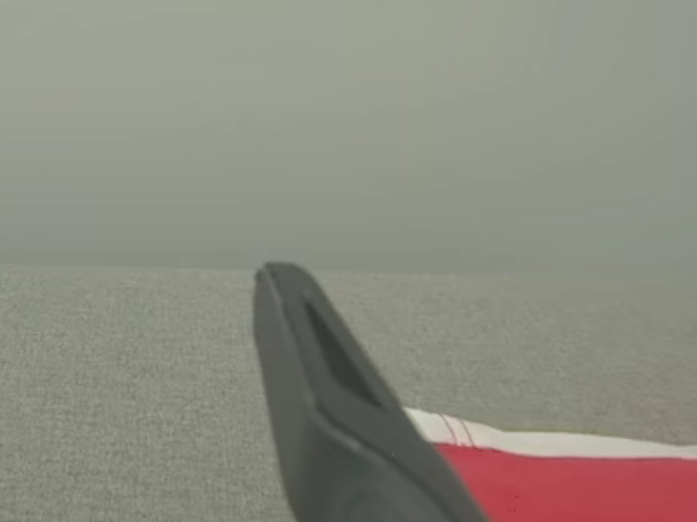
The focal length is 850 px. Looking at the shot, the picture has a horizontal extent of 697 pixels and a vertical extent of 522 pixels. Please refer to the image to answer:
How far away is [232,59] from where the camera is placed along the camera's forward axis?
0.63 m

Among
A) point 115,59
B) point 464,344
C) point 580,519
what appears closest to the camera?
point 580,519

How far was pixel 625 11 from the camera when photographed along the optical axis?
0.64 meters

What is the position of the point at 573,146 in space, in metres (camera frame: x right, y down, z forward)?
(0.156, -0.086, 0.690)

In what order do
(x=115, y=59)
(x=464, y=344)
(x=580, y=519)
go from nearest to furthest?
(x=580, y=519)
(x=464, y=344)
(x=115, y=59)

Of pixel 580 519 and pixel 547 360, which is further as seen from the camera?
pixel 547 360

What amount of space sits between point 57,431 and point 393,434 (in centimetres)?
25.3

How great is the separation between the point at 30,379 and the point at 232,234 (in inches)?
15.01

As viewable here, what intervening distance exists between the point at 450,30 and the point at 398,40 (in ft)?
0.11

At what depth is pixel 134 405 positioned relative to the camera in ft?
1.08

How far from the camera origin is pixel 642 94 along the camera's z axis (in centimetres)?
67.4

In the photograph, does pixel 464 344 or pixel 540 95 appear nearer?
pixel 464 344

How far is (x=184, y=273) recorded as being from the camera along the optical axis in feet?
1.39

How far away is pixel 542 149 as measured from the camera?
2.262 feet

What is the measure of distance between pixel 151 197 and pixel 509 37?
28.7 centimetres

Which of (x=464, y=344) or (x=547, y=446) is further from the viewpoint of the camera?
(x=464, y=344)

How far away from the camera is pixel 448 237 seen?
723mm

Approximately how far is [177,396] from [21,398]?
6.1 centimetres

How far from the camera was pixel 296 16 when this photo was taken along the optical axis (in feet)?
2.02

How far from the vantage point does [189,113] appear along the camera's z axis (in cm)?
64.3

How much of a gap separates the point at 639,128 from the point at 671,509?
49.1 cm

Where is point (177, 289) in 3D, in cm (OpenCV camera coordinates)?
(-8.0, 1.5, 41.0)

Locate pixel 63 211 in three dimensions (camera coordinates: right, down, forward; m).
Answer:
(-0.230, -0.036, 0.680)
